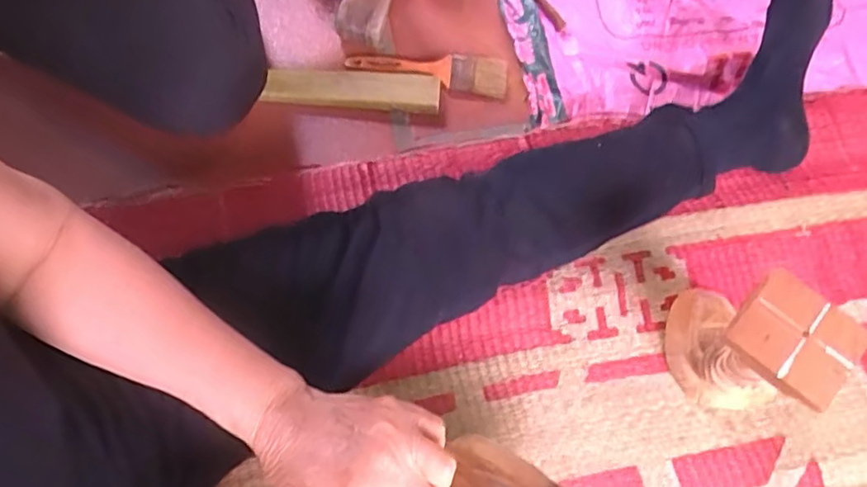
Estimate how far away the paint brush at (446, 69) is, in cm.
70.3
